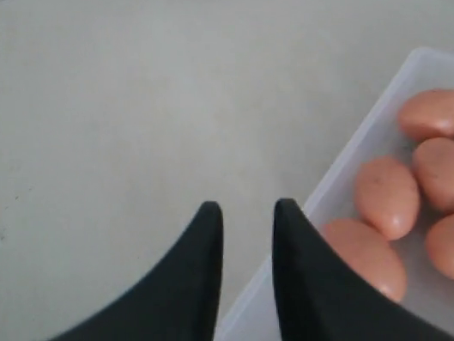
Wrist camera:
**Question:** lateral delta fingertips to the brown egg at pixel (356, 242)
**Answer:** 6.8 centimetres to the right

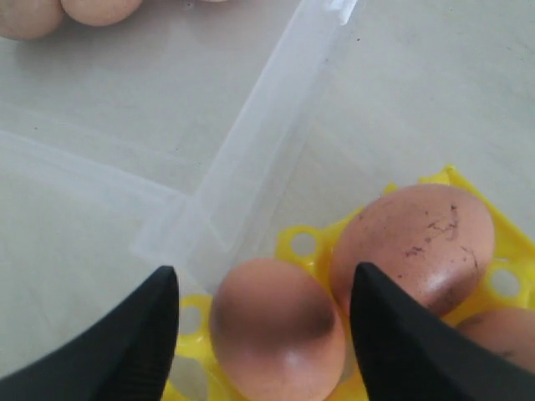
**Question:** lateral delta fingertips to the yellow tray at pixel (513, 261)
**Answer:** 10.2 centimetres to the right

